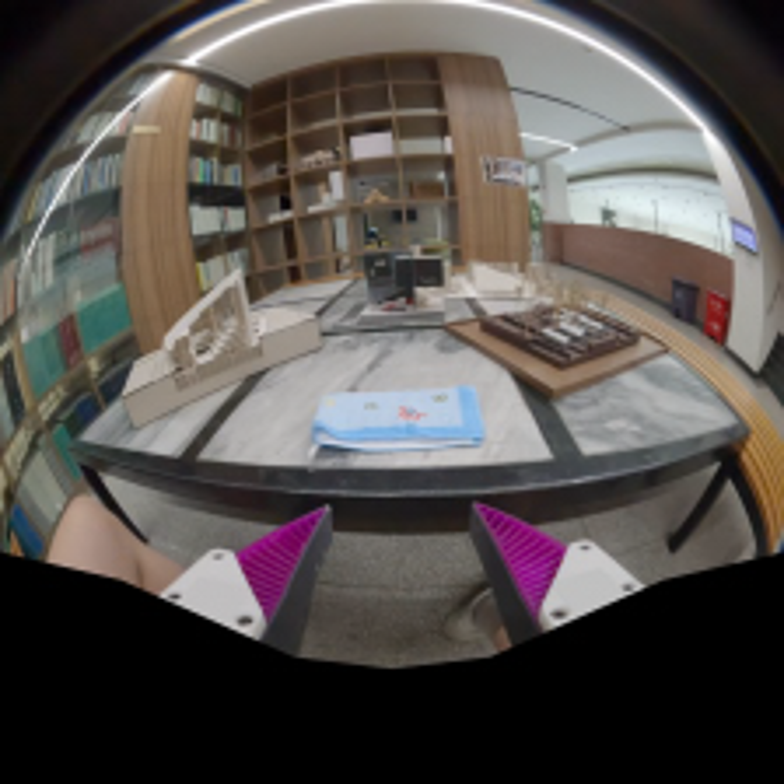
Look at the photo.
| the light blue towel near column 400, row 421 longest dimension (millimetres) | 251 |
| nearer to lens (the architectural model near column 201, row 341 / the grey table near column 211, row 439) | grey table |
